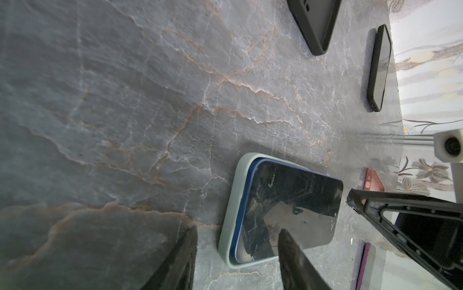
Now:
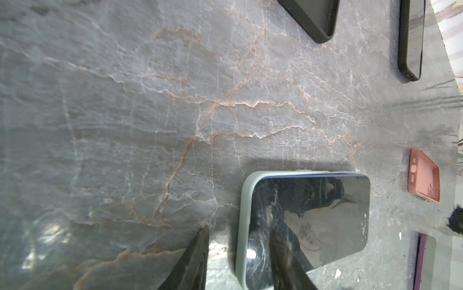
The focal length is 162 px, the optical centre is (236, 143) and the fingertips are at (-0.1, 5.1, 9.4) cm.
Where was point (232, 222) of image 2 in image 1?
[222, 196]
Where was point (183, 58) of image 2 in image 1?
[202, 26]
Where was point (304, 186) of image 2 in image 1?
[296, 176]
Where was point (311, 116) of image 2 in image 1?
[300, 117]
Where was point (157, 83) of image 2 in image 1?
[175, 41]
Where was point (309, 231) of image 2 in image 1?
[292, 217]
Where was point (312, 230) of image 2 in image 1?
[295, 217]
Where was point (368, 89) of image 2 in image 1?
[344, 107]
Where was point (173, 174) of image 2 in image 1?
[176, 134]
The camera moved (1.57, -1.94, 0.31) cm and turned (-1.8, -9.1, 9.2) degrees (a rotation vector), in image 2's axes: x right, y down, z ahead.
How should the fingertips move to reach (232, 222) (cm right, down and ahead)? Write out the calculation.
Match in image 1: (222, 196)
Lens distortion: small
Corrected for the turn = (222, 196) rotated by (1.8, 9.1, -9.2) degrees = (256, 190)
Parallax in y = 190 - 222 = -32 px
Pixels from centre = 190 - 143 = 47 px
Depth = (focal length * move down - pixels from centre * move ahead) / parallax = (162 * (-1.94) - 47 * 0.31) / (-32) = (-314.28 - 14.57) / (-32) = -328.85 / (-32) = 10.3 cm
Right of the camera ≈ -0.3 cm
Down from the camera ≈ 4.7 cm
From the fingertips = (right, down, depth) - fingertips = (-0.3, 4.7, 10.3) - (-0.1, 5.1, 9.4) = (-0.2, -0.4, 0.9) cm
Between the fingers? maybe
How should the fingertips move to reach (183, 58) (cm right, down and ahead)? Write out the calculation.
Match in image 1: (202, 26)
Lens distortion: small
Corrected for the turn = (202, 26) rotated by (1.8, 9.1, -9.2) degrees = (209, 27)
Parallax in y = 27 - 58 = -31 px
Pixels from centre = 27 - 143 = -116 px
Depth = (focal length * move down - pixels from centre * move ahead) / parallax = (162 * (-1.94) - (-116) * 0.31) / (-31) = (-314.28 - (-35.96)) / (-31) = -278.32 / (-31) = 9.0 cm
Right of the camera ≈ -3.0 cm
Down from the camera ≈ -4.4 cm
From the fingertips = (right, down, depth) - fingertips = (-3.0, -4.4, 9.0) - (-0.1, 5.1, 9.4) = (-2.9, -9.5, -0.4) cm
Between the fingers? no
